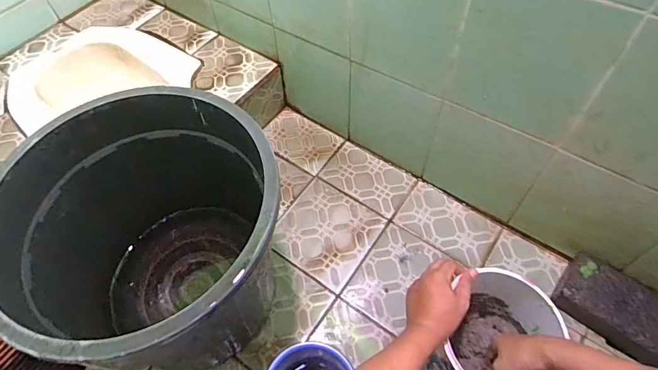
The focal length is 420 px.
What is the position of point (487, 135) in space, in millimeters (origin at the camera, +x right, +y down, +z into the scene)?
(291, -92, 778)

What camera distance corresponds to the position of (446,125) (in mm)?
818

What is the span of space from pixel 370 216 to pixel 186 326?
556 mm

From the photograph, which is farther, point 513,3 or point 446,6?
point 446,6

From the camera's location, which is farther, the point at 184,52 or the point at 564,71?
the point at 184,52

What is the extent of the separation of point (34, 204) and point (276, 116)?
0.61 metres

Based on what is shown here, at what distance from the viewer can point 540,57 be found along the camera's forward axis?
60.1 centimetres

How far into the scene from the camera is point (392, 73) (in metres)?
0.79

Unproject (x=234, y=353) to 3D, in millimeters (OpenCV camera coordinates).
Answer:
(-178, 310, 784)

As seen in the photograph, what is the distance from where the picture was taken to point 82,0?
1.12 m

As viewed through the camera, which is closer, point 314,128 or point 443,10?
point 443,10

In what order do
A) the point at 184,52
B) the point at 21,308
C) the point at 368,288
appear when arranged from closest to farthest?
1. the point at 21,308
2. the point at 368,288
3. the point at 184,52

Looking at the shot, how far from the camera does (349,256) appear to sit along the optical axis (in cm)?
88.9

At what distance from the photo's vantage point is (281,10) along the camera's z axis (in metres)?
0.85

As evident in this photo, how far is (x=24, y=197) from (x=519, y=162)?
815 mm

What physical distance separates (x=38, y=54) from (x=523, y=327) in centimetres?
125.7

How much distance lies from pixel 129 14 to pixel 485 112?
0.97m

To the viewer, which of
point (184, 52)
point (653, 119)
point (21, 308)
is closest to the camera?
point (21, 308)

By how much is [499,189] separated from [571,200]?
5.17 inches

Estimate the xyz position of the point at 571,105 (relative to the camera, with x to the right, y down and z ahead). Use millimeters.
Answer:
(361, -120, 636)

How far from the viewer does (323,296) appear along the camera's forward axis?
0.85 m

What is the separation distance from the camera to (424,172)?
95.9cm

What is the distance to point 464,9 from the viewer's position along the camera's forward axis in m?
0.61
